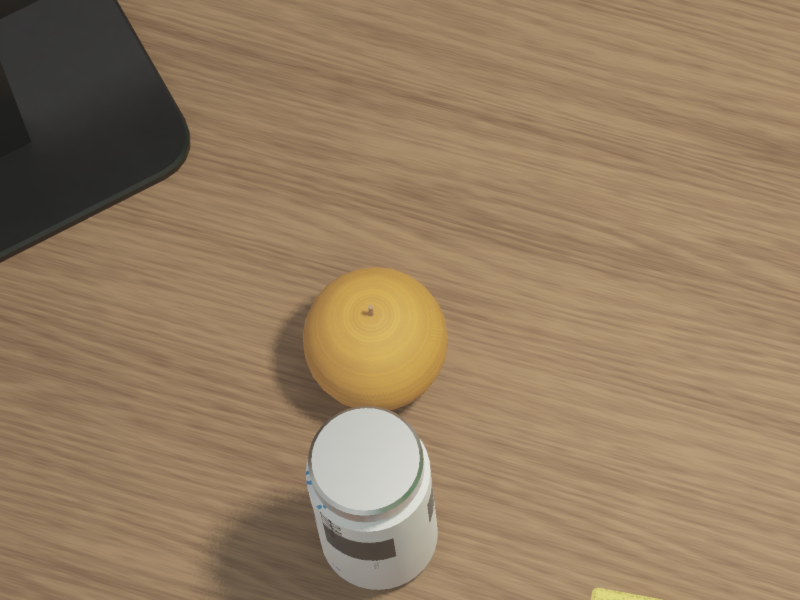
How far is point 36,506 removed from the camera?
157.7 cm

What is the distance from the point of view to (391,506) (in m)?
1.44

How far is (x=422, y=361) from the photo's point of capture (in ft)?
5.05

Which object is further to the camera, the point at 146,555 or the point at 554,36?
the point at 554,36

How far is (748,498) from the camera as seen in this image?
5.116 feet

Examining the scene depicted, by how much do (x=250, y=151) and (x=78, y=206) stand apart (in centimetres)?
10.2

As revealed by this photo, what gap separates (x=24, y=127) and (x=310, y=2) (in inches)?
7.22

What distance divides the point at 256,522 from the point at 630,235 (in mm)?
262

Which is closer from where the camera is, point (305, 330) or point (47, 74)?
point (305, 330)

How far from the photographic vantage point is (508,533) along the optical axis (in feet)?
5.11

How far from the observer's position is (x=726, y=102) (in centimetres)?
164.9

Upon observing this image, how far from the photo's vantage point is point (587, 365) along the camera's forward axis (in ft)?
5.22

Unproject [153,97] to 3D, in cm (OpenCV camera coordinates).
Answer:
(-14.0, -11.5, 165.7)

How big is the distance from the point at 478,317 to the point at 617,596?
18.6 cm

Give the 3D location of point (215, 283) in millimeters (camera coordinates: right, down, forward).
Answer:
(-102, -9, 1622)

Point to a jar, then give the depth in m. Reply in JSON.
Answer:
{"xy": [372, 497], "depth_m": 1.437}

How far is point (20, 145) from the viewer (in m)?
1.65
